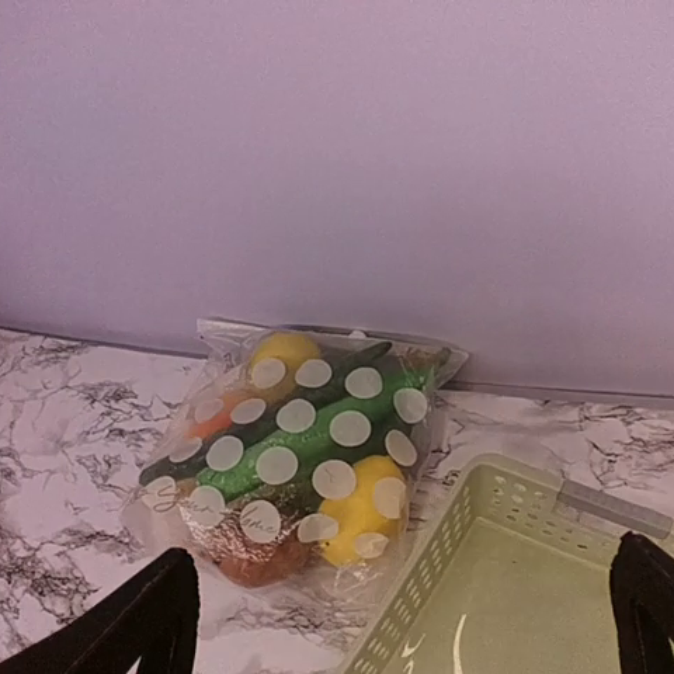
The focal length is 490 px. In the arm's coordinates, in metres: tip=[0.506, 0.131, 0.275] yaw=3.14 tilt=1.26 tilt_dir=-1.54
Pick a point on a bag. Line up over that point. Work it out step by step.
Bag: at (282, 473)
Where the gripper would land: below the picture
Offset right in the picture ~ -0.095 m
Offset up in the picture ~ 0.130 m
Picture right, in the arm's axes = (cos(yaw), sin(yaw)) = (cos(3.14), sin(3.14)) = (-1.000, 0.002)
Picture up, in the arm's axes = (-sin(yaw), cos(yaw)) = (-0.002, -1.000)
Move = offset right * picture right + offset up * picture up = -0.095 * (-1.000, 0.002) + 0.130 * (-0.002, -1.000) = (0.095, -0.130) m
Goal = tip + move = (0.506, 0.131) + (0.095, -0.130) = (0.601, 0.001) m
Length of the move = sqrt(0.095**2 + (-0.130)**2) = 0.161 m
Lined up before moving (within 0.02 m)? 0.161 >= 0.02, so no
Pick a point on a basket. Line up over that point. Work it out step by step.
Basket: at (500, 593)
Where the gripper would land: below the picture
Offset right in the picture ~ 0.051 m
Offset up in the picture ~ 0.064 m
Picture right, in the arm's axes = (cos(yaw), sin(yaw)) = (cos(3.14), sin(3.14)) = (-1.000, 0.002)
Picture up, in the arm's axes = (-sin(yaw), cos(yaw)) = (-0.002, -1.000)
Move = offset right * picture right + offset up * picture up = 0.051 * (-1.000, 0.002) + 0.064 * (-0.002, -1.000) = (-0.051, -0.064) m
Goal = tip + move = (0.506, 0.131) + (-0.051, -0.064) = (0.455, 0.067) m
Length of the move = sqrt((-0.051)**2 + (-0.064)**2) = 0.082 m
Lined up before moving (within 0.02 m)? 0.082 >= 0.02, so no
